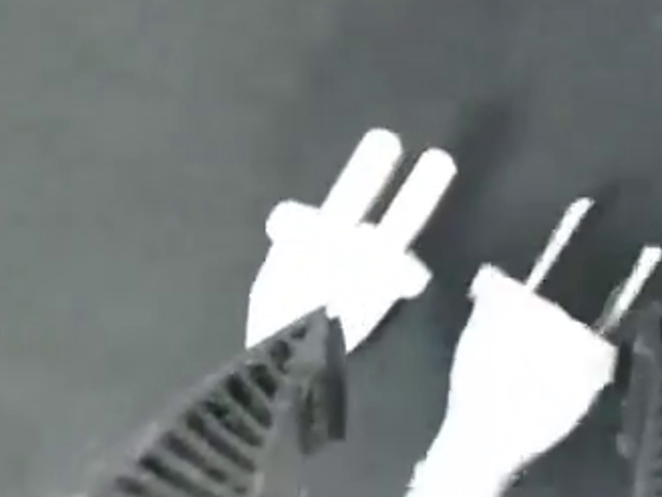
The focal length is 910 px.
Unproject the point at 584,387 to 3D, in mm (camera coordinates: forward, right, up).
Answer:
(113, 32, -17)

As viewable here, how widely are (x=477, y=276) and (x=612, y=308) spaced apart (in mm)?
20

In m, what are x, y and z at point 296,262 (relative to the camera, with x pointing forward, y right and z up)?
(0.117, -0.004, -0.002)

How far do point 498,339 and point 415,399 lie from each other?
0.059 ft

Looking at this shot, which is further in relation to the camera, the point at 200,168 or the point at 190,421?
the point at 200,168

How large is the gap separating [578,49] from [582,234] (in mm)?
25

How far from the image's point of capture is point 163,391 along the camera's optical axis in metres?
0.137

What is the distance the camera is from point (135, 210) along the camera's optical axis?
0.133 metres

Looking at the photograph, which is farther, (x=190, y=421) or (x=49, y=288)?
(x=49, y=288)

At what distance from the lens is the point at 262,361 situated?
0.370 ft

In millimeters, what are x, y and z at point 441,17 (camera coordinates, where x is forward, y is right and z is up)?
(123, 15, 31)

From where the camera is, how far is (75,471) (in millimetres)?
141

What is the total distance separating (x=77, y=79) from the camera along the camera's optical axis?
0.440 ft

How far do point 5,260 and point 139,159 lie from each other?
0.082ft

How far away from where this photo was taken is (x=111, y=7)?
0.132 metres

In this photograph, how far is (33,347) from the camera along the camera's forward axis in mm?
137

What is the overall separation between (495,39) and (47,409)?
0.083 m

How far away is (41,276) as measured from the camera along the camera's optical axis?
0.448 feet

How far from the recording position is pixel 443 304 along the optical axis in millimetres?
127
